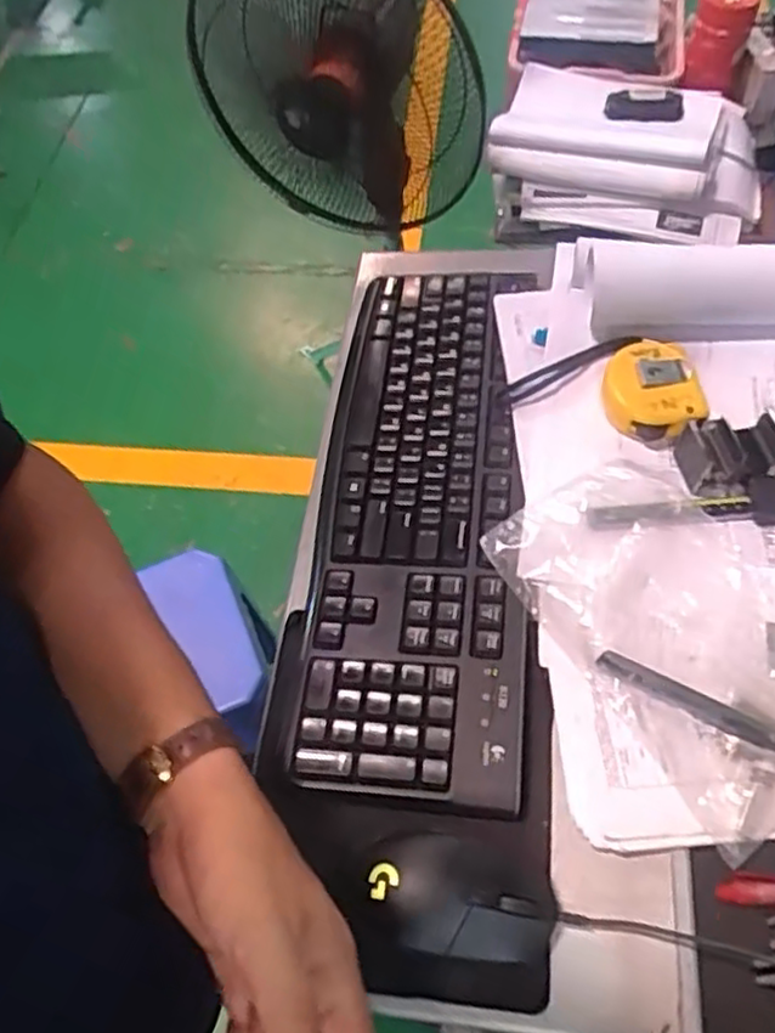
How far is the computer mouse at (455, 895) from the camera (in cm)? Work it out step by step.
Edge pixels: (365, 888), (552, 917)
True size ≈ 10.1 cm
Apparent size = √((552 − 365)² + (917 − 888)²) = 189 px
Focal length ≈ 800 px
Depth = focal length × true size ÷ apparent size = 800 × 10.1 ÷ 189 = 42.8 cm
